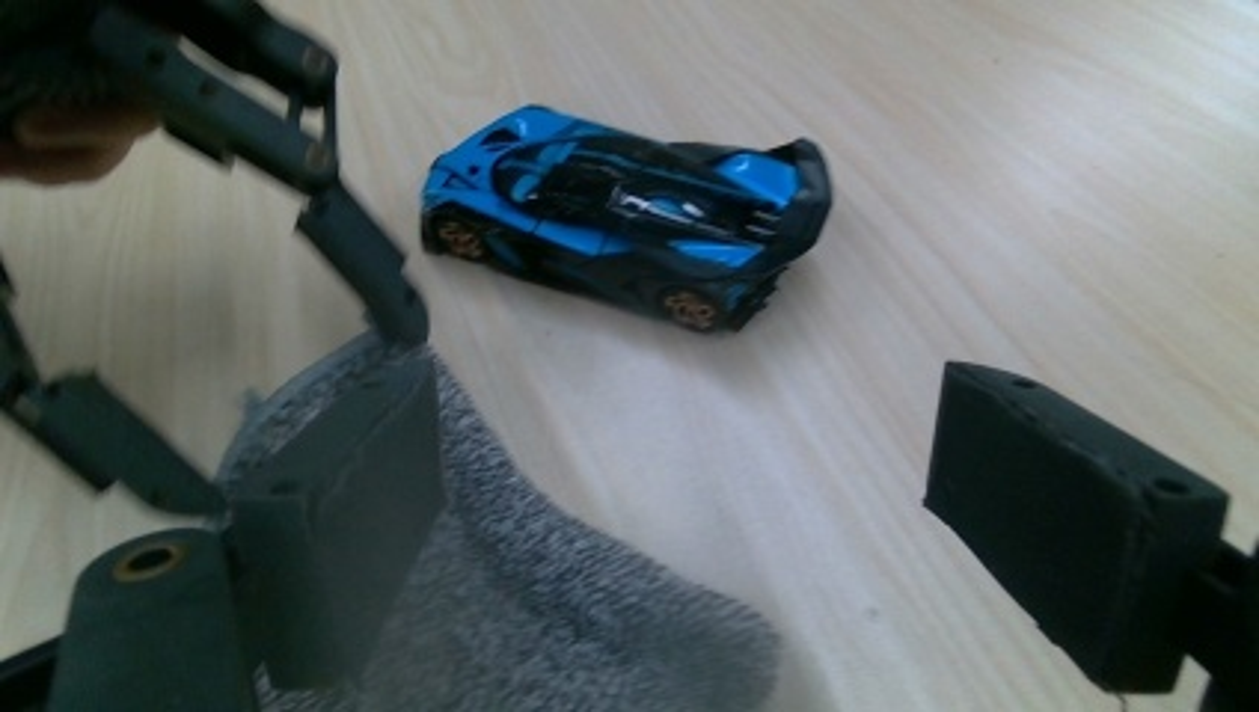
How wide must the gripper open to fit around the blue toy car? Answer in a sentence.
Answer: The width across the blue toy car works out to 2.4 in.
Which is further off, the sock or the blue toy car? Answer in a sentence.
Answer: From the camera's viewpoint, the farther of the sock and the blue toy car is the blue toy car.
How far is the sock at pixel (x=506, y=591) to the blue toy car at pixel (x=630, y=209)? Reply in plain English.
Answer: Straight-line distance, the sock to the blue toy car: 4.8 in.
